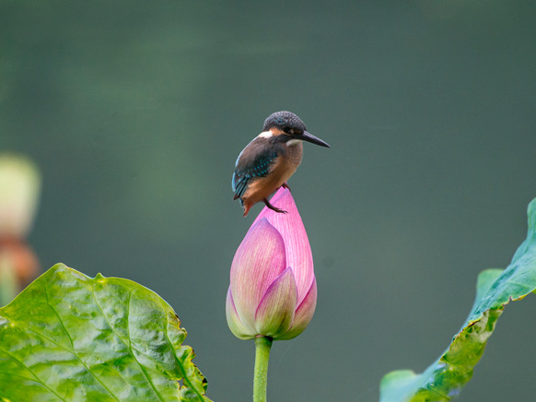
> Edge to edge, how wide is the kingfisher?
around 49 millimeters
